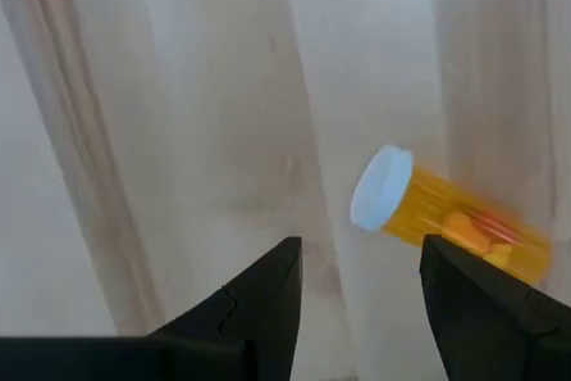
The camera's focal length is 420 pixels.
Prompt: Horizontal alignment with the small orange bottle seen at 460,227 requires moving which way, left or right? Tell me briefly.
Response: Going by the photo, right.

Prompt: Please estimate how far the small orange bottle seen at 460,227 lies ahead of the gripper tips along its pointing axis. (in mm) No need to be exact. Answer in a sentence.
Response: I'd say 32 mm.

